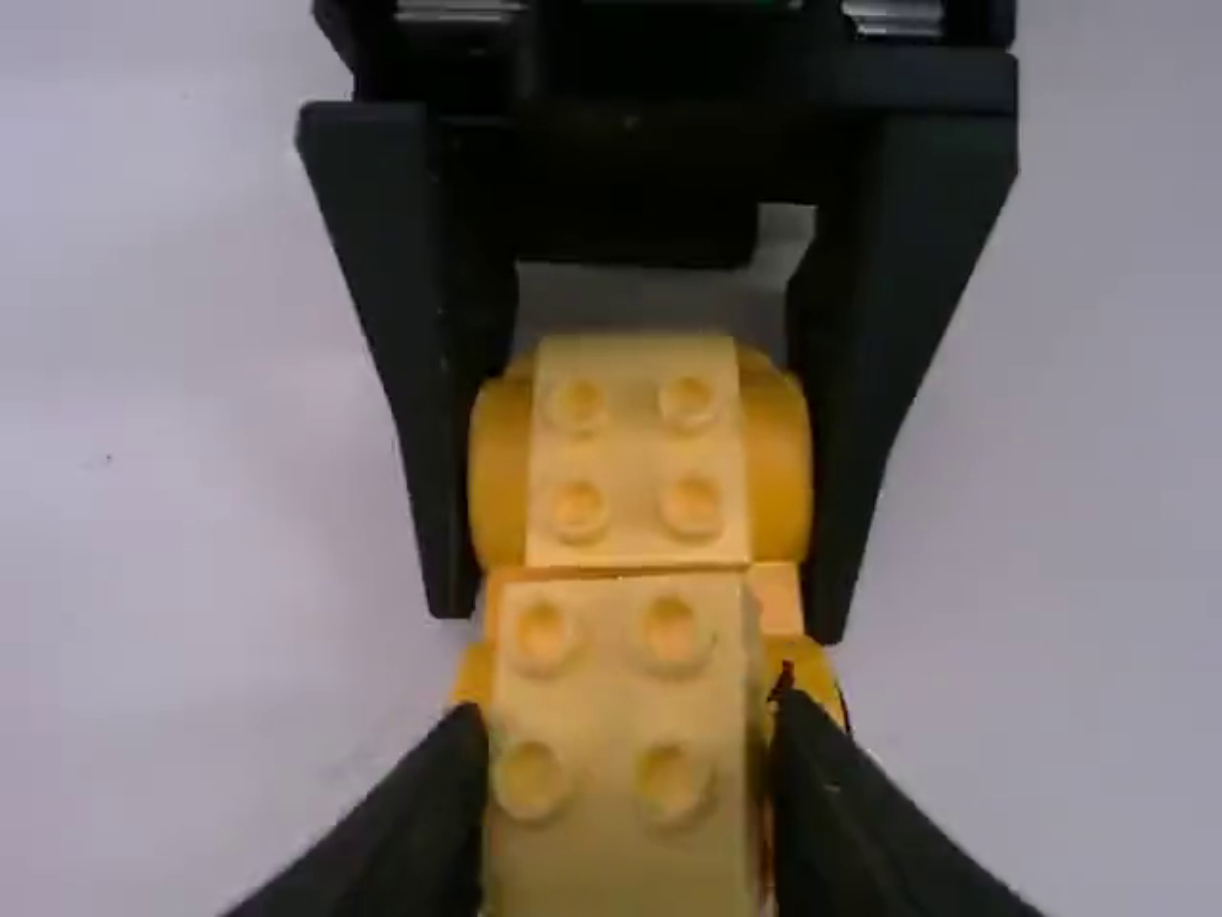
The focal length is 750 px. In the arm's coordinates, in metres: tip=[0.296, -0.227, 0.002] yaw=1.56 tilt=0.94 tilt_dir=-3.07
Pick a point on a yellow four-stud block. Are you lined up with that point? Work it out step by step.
Yellow four-stud block: at (621, 734)
Going straight down, the gripper lands at: (631, 736)
Error right in the picture ≈ 0.000 m
Error up in the picture ≈ -0.001 m
Picture right, in the arm's axes = (cos(yaw), sin(yaw)) = (cos(1.56), sin(1.56)) = (0.011, 1.000)
Picture up, in the arm's axes = (-sin(yaw), cos(yaw)) = (-1.000, 0.011)
Move = error right · picture right + error up · picture up = 0.000 · (0.011, 1.000) + (-0.001) · (-1.000, 0.011) = (0.001, 0.000) m
Target = tip + move = (0.296, -0.227) + (0.001, 0.000) = (0.297, -0.227) m
Length of the move = √(0.001² + 0.000²) = 0.001 m
Lined up (within 0.02 m)? 0.001 < 0.02, so yes
